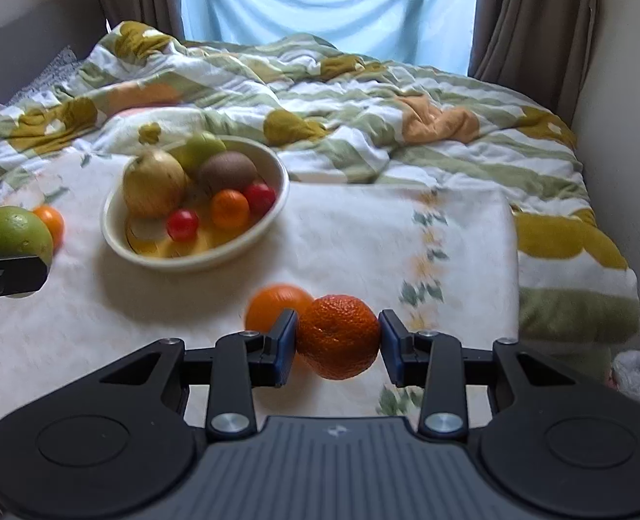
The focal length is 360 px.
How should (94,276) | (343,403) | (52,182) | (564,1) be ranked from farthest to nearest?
(564,1) > (52,182) > (94,276) > (343,403)

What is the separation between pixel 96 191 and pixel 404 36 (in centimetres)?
134.3

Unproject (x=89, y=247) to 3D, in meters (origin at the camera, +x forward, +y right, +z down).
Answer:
(0.337, -0.249, -0.008)

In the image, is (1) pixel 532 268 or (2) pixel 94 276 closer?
(2) pixel 94 276

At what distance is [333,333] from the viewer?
0.12 m

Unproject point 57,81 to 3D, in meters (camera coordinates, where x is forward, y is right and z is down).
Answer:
(1.013, -1.042, -0.666)

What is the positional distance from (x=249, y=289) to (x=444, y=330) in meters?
0.17

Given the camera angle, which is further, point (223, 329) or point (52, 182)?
point (52, 182)

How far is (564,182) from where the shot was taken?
0.66m

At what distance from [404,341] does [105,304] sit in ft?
0.96

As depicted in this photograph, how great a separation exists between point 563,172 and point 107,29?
6.450ft

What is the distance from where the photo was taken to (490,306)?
0.920ft

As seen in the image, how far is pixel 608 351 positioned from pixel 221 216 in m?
0.62

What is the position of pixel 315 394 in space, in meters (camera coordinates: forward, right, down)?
(0.247, -0.004, 0.096)

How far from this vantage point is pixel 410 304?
11.60 inches

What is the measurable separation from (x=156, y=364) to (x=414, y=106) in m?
0.88

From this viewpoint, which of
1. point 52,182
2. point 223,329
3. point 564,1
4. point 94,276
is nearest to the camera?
point 223,329

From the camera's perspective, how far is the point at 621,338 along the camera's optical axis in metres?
0.39

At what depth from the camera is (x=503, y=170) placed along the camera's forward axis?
706 mm

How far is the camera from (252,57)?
103.9 centimetres

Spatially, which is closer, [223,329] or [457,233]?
[223,329]

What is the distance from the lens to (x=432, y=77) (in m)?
1.03

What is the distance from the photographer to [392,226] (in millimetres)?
353
